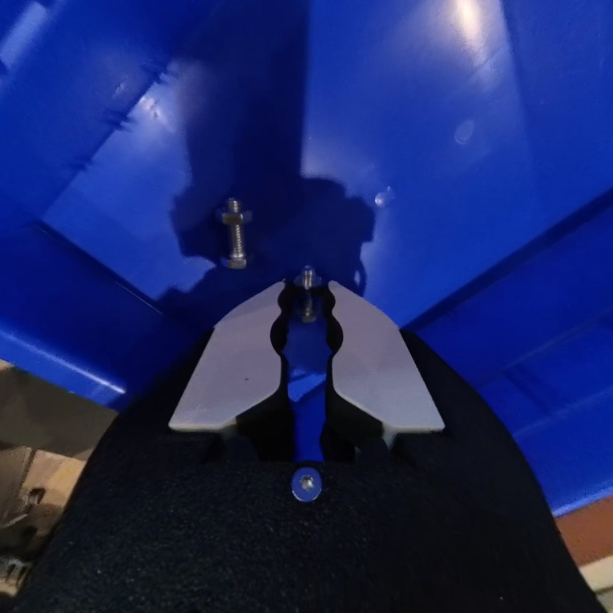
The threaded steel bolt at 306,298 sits 0.134 m from the camera.
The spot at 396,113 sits 0.111 m from the camera.
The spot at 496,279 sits 0.162 m from the camera.
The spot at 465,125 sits 0.117 m from the camera.
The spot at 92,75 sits 0.071 m from the camera.
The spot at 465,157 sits 0.124 m from the camera.
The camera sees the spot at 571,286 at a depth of 0.136 m.
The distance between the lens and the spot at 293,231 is 0.131 m.
